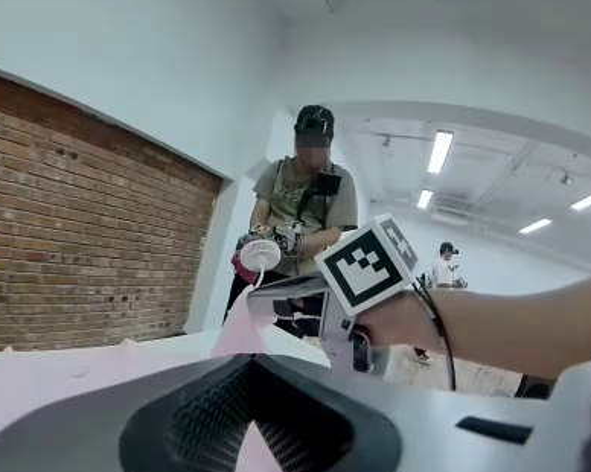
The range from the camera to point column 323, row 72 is 5.3 ft.
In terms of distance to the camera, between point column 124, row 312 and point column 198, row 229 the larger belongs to point column 198, row 229.
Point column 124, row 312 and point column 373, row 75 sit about 7.7 ft from each other.
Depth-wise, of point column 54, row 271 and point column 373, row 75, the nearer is point column 54, row 271.
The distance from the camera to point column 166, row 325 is 4.9 ft.
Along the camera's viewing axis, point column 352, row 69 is 5.0 ft out.
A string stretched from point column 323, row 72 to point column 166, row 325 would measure 7.6 ft.
